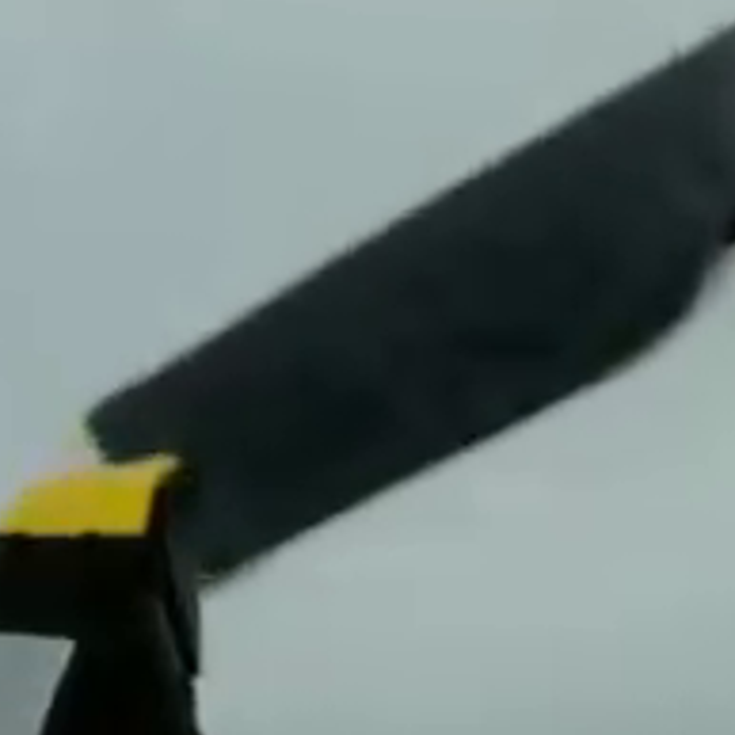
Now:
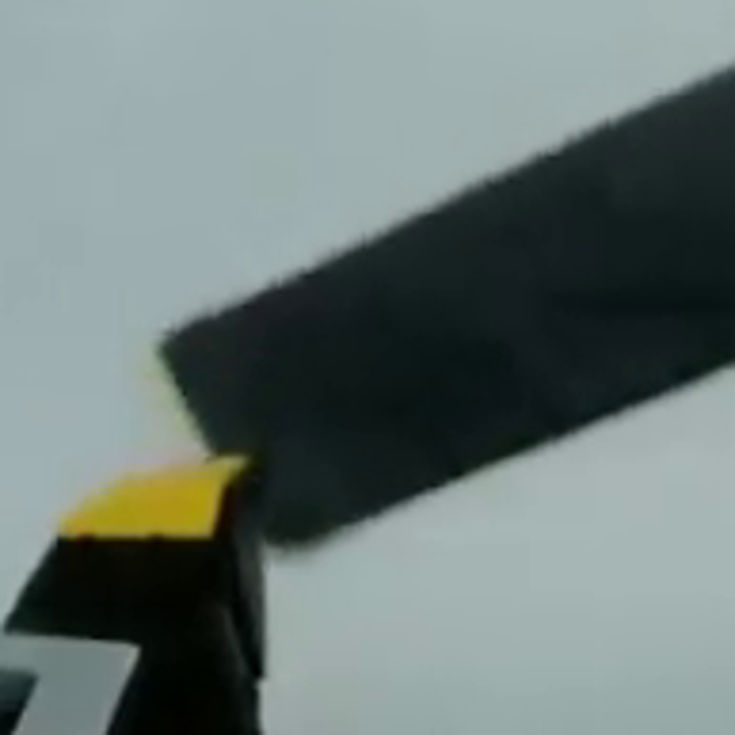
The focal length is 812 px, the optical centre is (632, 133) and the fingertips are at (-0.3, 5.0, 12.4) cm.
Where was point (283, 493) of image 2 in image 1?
[207, 535]
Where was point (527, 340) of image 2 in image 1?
[400, 388]
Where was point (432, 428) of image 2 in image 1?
[325, 474]
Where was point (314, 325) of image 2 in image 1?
[240, 387]
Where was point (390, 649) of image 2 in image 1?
[301, 668]
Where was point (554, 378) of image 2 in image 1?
[422, 421]
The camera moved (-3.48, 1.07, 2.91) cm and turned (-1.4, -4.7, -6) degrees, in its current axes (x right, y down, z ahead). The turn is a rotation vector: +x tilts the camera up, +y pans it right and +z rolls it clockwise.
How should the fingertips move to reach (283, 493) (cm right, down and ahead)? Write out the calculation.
Same point in image 1: (207, 535)
Lens distortion: too large to triangulate
Depth ≈ 18.9 cm
Right of the camera ≈ -9.4 cm
Down from the camera ≈ 9.7 cm
Offset = (right, down, depth) − fingertips = (-9.4, 9.7, 18.9) − (-0.3, 5.0, 12.4) = (-9.1, 4.7, 6.5) cm
Between the fingers? no
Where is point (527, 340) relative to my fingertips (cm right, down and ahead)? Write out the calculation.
Same point in image 1: (400, 388)
Lens distortion: too large to triangulate
Depth ≈ 23.7 cm
Right of the camera ≈ -3.1 cm
Down from the camera ≈ 6.2 cm
Offset = (right, down, depth) − fingertips = (-3.1, 6.2, 23.7) − (-0.3, 5.0, 12.4) = (-2.8, 1.2, 11.3) cm
Between the fingers? no
